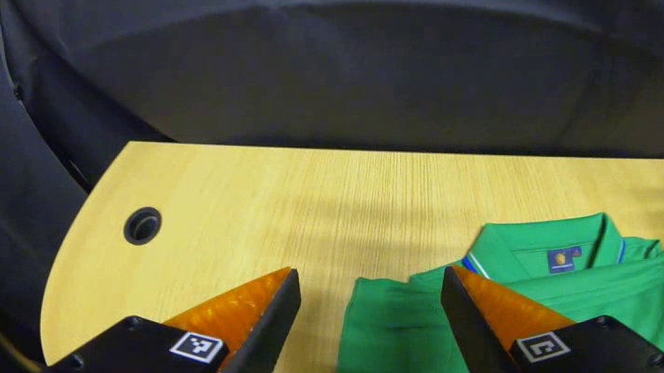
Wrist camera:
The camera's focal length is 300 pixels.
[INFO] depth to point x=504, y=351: 70 mm
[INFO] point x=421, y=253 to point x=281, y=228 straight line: 127 mm
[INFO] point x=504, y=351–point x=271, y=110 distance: 306 mm
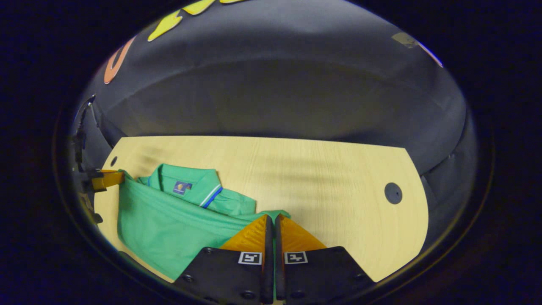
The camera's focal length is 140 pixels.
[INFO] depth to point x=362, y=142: 281 mm
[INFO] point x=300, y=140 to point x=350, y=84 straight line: 171 mm
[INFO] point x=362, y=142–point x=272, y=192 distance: 257 mm
